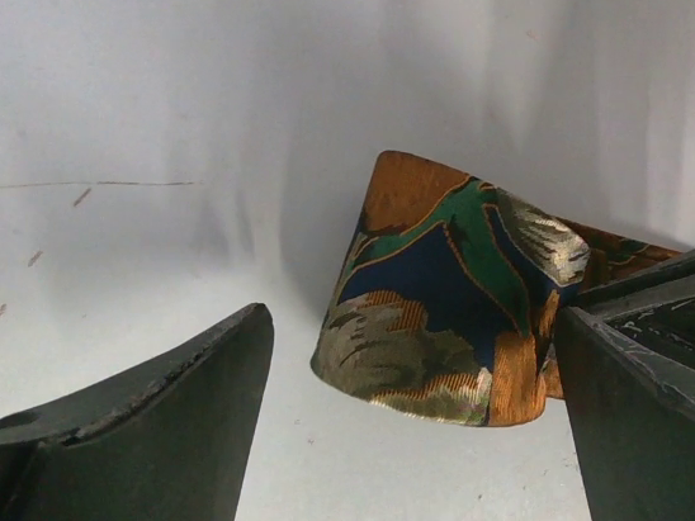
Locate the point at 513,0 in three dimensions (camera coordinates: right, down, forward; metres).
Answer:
(0.062, -0.098, 0.197)

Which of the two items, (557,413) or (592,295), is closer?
(592,295)

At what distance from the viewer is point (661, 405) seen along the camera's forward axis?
0.259 ft

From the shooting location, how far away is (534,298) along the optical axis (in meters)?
0.140

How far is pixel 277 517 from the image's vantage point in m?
0.181

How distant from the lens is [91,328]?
0.158 meters

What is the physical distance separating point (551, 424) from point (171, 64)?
0.193 meters

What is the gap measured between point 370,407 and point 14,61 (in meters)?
0.143

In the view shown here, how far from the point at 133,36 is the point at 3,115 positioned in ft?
0.126

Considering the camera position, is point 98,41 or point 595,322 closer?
point 595,322

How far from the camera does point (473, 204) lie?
0.464 feet

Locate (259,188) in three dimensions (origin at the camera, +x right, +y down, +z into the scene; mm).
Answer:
(-26, -22, 170)

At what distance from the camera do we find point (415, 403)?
138mm

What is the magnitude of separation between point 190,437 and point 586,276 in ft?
0.534

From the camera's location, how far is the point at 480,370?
13.8 cm

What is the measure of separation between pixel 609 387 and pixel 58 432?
0.299 feet

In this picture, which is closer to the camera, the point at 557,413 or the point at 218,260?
the point at 218,260

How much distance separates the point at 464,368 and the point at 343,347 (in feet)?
0.106

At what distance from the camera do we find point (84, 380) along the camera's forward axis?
0.520ft

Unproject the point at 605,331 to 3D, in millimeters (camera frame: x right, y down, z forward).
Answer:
(56, 15, 112)

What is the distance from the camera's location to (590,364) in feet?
0.371

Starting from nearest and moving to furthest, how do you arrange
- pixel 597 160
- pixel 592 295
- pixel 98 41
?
pixel 98 41 < pixel 592 295 < pixel 597 160

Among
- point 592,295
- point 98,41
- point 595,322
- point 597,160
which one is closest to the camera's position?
point 595,322
